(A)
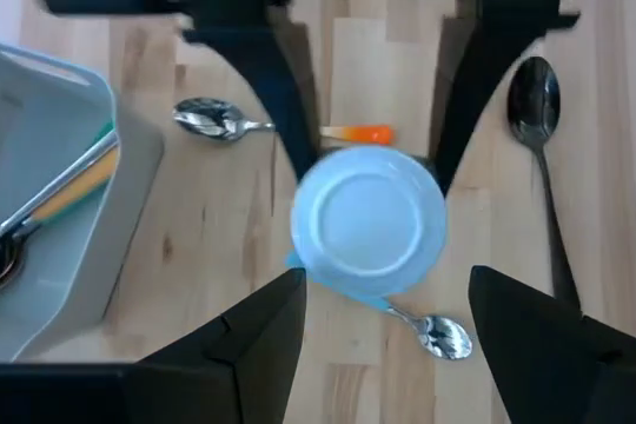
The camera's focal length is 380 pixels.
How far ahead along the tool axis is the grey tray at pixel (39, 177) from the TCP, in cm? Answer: Around 19.8 centimetres
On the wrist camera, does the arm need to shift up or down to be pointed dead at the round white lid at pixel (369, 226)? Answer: Up
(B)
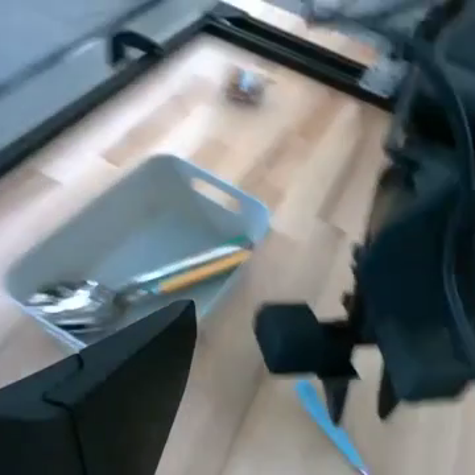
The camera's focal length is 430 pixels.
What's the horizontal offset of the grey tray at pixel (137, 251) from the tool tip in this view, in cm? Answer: Left by 17.7 centimetres
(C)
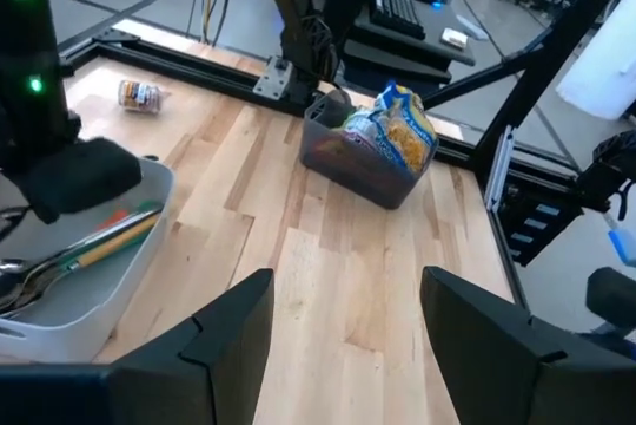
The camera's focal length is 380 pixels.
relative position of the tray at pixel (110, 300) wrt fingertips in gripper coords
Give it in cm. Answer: Left by 17.6 centimetres / down by 11.4 centimetres / forward by 16.9 centimetres
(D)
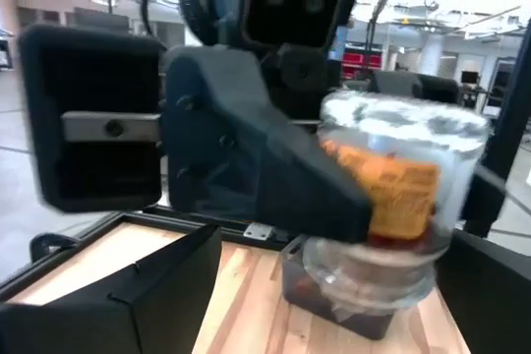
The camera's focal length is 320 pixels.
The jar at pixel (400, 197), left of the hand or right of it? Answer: Right
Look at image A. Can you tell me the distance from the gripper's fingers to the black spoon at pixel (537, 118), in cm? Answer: Around 24.6 centimetres
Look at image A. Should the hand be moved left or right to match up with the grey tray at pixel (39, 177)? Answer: Left
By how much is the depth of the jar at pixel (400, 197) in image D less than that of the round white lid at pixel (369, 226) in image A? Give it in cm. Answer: 4.2 centimetres
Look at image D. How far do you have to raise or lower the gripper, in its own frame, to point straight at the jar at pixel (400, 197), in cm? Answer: Up by 2.9 centimetres
